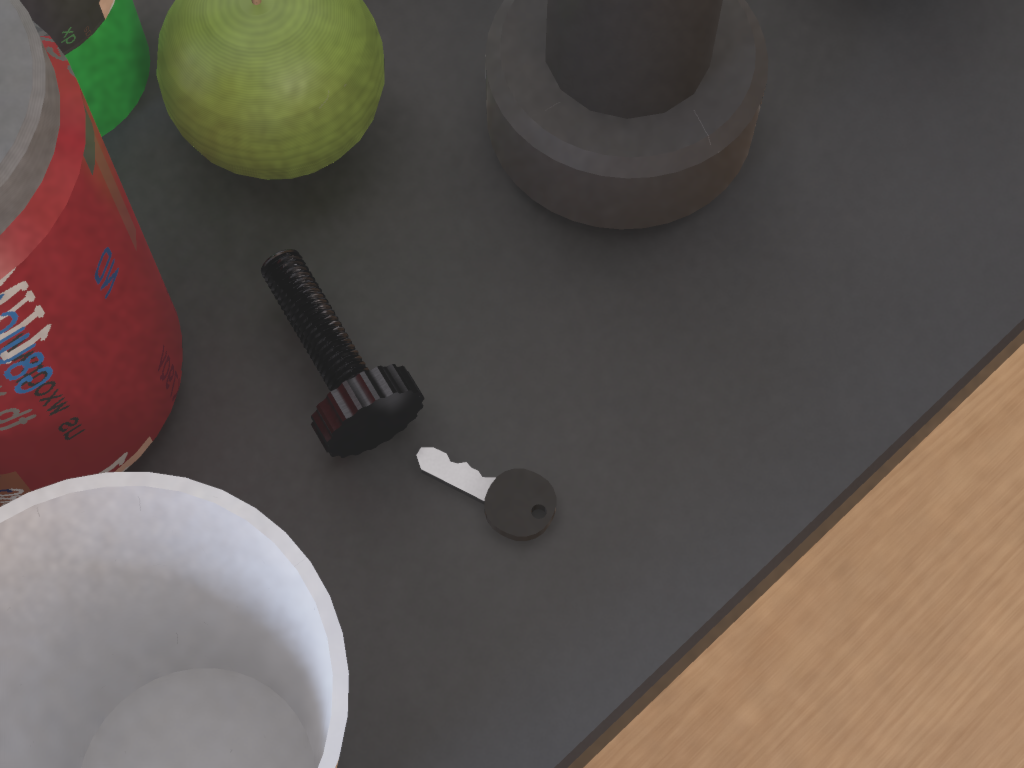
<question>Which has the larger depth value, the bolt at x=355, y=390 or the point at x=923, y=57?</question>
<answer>The point at x=923, y=57.</answer>
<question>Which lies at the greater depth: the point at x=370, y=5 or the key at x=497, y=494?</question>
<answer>The point at x=370, y=5.</answer>
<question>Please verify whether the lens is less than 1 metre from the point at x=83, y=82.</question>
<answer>Yes.</answer>
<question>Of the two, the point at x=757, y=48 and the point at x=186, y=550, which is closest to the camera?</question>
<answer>The point at x=186, y=550.</answer>
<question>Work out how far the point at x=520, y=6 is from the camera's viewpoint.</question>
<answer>~0.433 metres.</answer>
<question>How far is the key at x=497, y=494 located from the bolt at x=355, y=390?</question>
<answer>~0.047 metres.</answer>
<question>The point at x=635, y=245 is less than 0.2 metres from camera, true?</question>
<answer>No.</answer>
